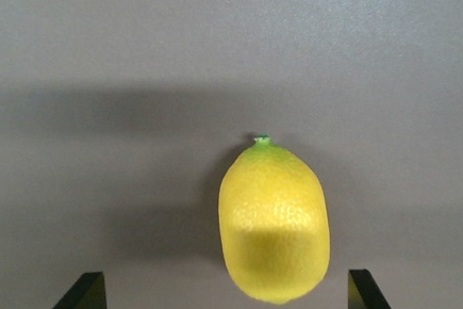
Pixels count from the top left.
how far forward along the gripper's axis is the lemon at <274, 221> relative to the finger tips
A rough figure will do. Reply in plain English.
Along where the gripper points, the separation between its tips and the lemon at <274, 221> is 32 mm.
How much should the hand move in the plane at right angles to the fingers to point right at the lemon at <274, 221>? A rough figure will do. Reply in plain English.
The alignment correction needed for the lemon at <274, 221> in the gripper's own frame is 20 mm right and 12 mm up.
